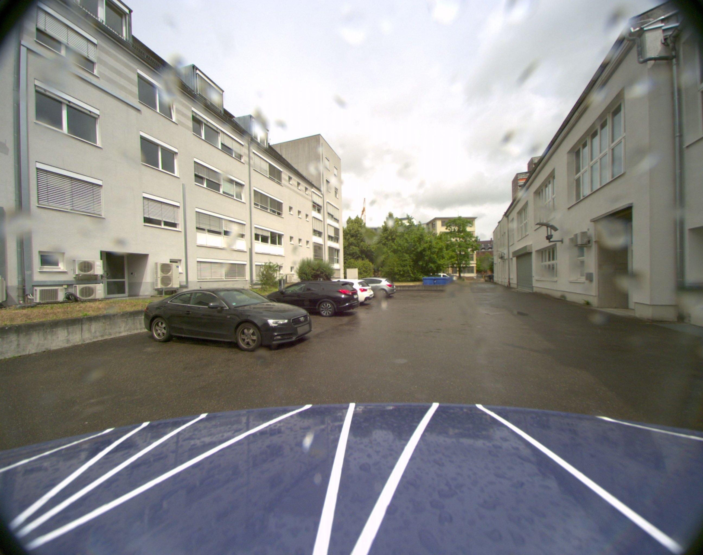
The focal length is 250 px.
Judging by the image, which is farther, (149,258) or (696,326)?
(149,258)

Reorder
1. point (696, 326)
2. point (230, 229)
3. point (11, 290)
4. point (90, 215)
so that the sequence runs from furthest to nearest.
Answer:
point (230, 229) > point (90, 215) > point (11, 290) > point (696, 326)

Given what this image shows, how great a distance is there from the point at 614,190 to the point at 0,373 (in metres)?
16.9

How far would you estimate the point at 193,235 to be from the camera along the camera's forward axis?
48.6 feet

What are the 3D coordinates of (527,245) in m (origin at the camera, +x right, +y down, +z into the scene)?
(14.69, -2.95, 20.79)

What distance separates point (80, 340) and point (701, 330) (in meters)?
15.4

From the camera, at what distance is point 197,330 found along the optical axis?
568cm

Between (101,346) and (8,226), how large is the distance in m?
6.61

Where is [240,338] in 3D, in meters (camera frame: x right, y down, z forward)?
(-2.43, 1.25, 5.33)

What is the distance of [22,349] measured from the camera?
5.20m

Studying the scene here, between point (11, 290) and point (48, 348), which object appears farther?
point (11, 290)

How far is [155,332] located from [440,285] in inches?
775

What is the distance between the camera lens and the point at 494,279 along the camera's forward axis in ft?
153

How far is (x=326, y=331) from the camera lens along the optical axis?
8.02 metres

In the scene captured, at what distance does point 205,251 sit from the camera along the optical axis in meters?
15.5

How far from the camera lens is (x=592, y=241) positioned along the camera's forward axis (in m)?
9.96

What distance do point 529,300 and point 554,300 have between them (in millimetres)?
1089

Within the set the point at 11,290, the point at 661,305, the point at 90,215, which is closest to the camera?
the point at 661,305

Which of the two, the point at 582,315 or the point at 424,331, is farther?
the point at 582,315

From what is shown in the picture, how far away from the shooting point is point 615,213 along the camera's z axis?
829 cm

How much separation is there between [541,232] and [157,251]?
23370mm

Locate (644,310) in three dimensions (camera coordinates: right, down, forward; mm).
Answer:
(8588, 883, 7278)

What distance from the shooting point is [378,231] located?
190 feet
